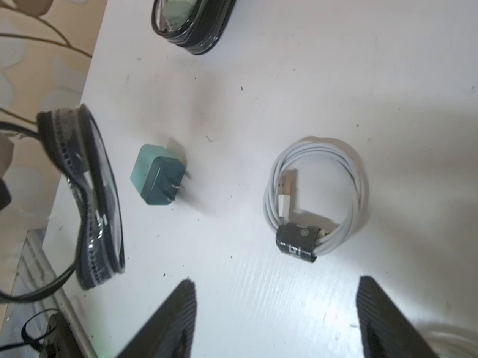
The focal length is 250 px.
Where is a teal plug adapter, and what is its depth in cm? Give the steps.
Location: (157, 173)
Endpoints: (133, 168), (180, 184)
Apparent size = √((180 - 133)² + (184 - 168)²) = 50 px
Real size ≈ 4.6 cm
Distance = focal length × real size / apparent size = 250 × 4.6 / 50 = 23.0 cm
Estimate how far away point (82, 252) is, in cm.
16.0
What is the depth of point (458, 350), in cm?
11.1
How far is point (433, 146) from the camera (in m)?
0.131
